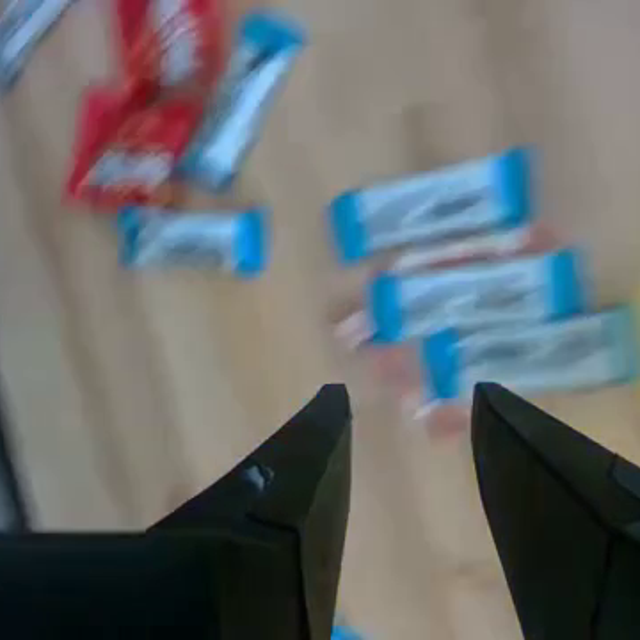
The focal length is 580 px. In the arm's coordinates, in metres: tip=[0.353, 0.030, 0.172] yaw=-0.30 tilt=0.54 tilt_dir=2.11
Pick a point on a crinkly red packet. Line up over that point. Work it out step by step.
Crinkly red packet: pixel (166, 27)
Going straight down, the gripper lands at: (543, 355)
Offset right in the image ≈ -0.208 m
Offset up in the image ≈ 0.181 m
Image right, in the arm's axes = (cos(yaw), sin(yaw)) = (cos(-0.30), sin(-0.30)) = (0.955, -0.296)
Image up, in the arm's axes = (-sin(yaw), cos(yaw)) = (0.296, 0.955)
Move = offset right × image right + offset up × image up = -0.208 × (0.955, -0.296) + 0.181 × (0.296, 0.955) = (-0.145, 0.234) m
New position = tip + move = (0.353, 0.030) + (-0.145, 0.234) = (0.208, 0.264) m
Distance to move = √((-0.145)² + 0.234²) = 0.275 m
Lined up before moving (within 0.02 m)? 0.275 ≥ 0.02, so no
